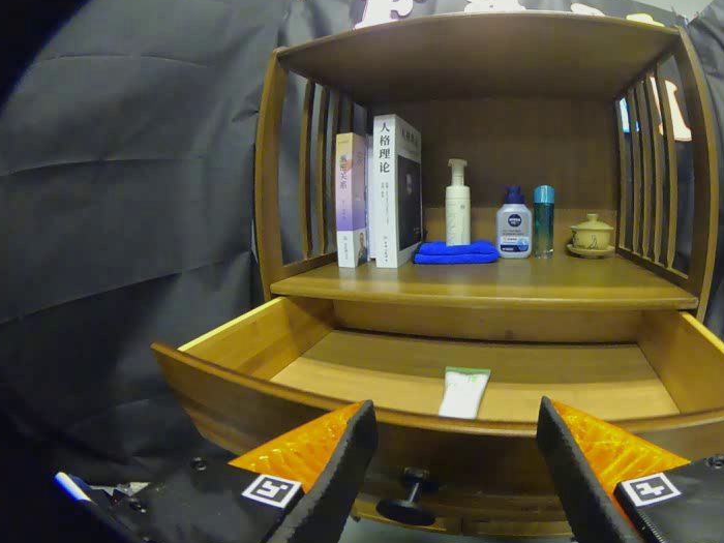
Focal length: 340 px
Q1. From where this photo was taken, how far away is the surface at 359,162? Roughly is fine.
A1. Approximately 0.53 m.

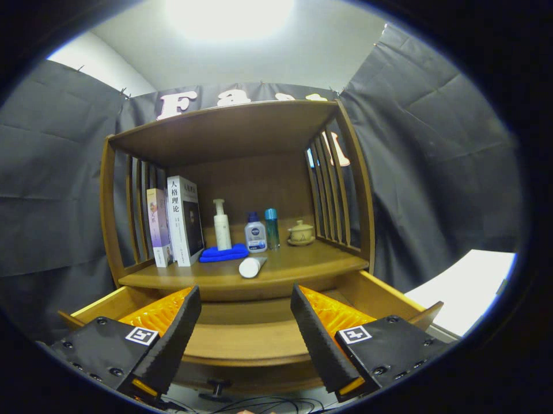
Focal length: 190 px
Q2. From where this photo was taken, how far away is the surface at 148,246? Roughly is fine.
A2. Approximately 0.43 m.

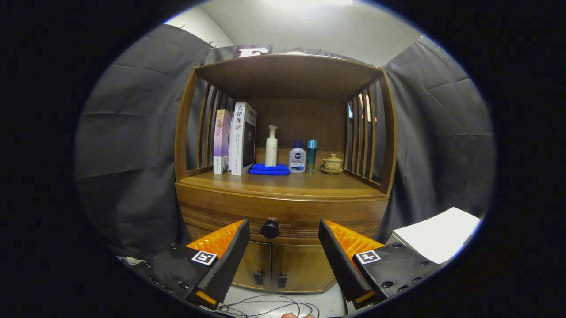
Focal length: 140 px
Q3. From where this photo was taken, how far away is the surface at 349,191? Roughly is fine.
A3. Approximately 0.32 m.

